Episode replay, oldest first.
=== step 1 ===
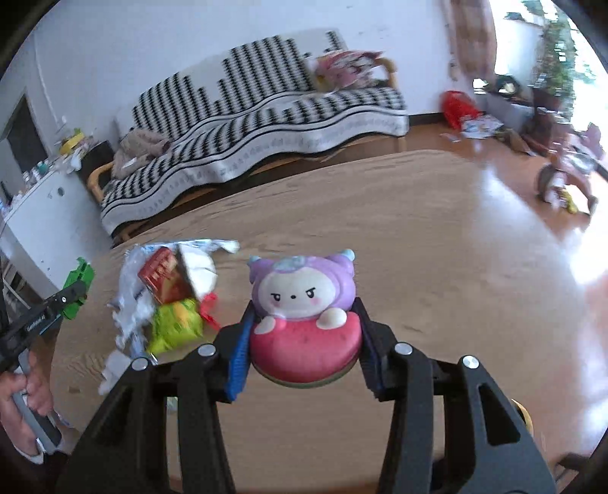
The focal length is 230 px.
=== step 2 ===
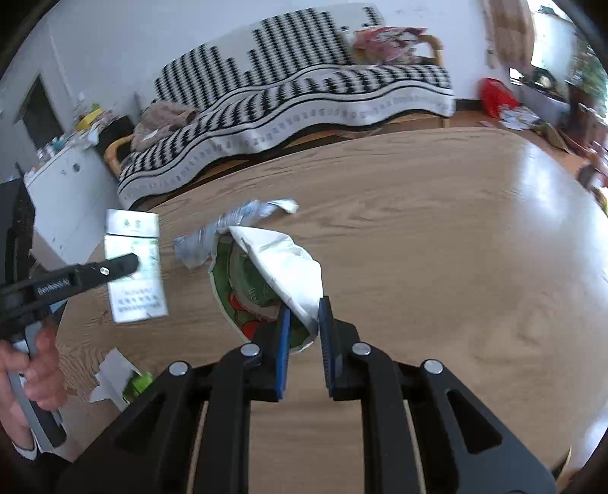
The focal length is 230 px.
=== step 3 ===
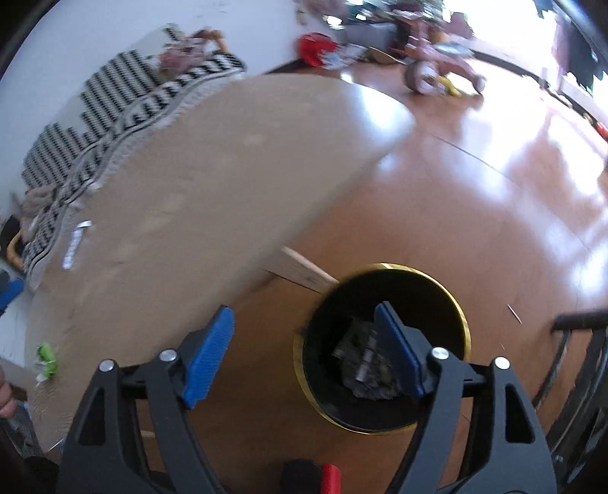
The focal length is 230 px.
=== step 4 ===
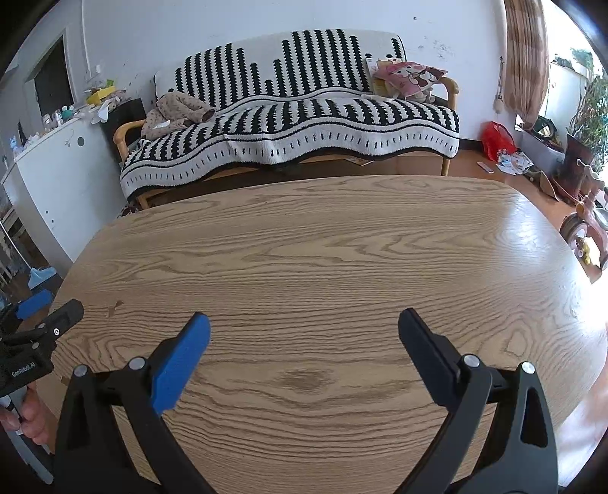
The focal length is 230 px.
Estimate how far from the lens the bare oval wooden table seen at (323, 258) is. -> Around 31.1 centimeters.
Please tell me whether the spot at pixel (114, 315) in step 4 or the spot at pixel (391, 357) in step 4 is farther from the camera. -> The spot at pixel (114, 315) in step 4.
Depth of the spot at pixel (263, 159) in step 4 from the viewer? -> Around 85.3 centimeters.
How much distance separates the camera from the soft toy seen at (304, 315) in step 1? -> Around 9.7 centimeters.
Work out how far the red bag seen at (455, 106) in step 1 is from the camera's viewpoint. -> Around 142.5 centimeters.
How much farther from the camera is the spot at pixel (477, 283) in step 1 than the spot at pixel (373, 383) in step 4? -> 4.5 centimeters.
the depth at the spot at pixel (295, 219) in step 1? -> Around 40.1 centimeters.
